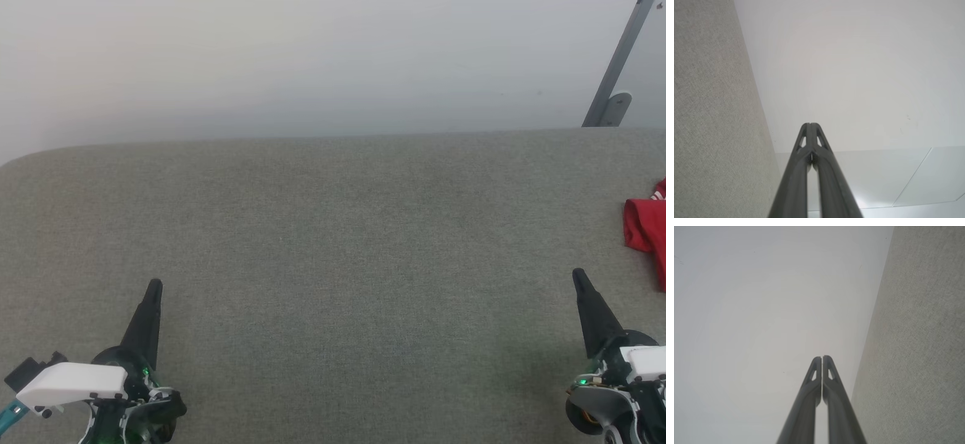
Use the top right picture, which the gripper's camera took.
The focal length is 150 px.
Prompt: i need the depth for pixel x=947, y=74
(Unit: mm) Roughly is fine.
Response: ~524 millimeters

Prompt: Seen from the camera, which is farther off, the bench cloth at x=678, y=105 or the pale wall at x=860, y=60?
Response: The pale wall

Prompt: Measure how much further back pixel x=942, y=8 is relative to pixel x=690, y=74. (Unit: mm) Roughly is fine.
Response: ~253 millimeters

